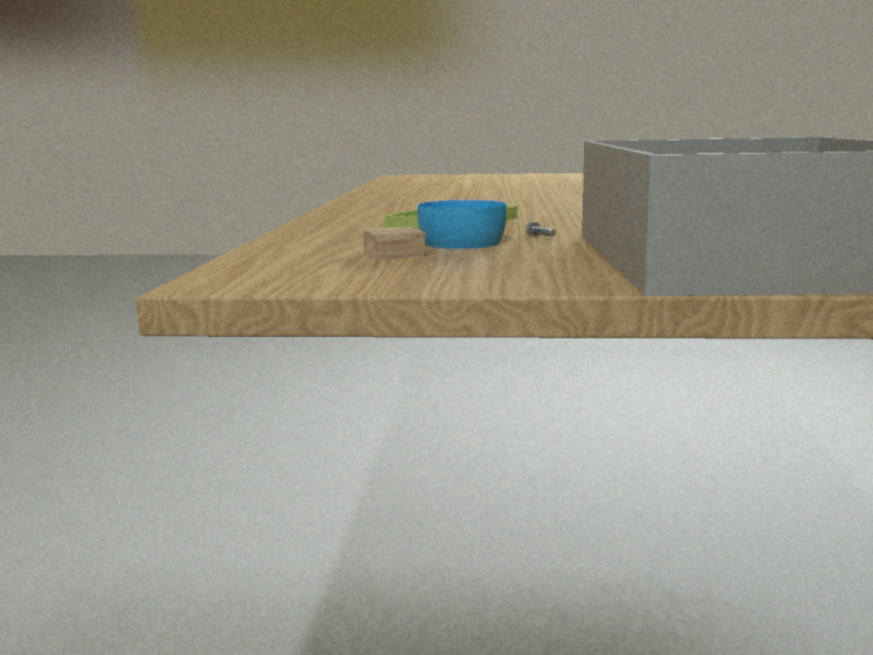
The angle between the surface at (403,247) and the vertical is 0°.
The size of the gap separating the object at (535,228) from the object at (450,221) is 3.5 cm.
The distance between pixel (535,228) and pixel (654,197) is 30.3 cm.
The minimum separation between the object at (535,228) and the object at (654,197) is 2.9 cm.
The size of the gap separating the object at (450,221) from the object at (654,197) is 7.9 cm.
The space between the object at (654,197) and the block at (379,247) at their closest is 15.7 cm.
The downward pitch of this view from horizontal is 14°.
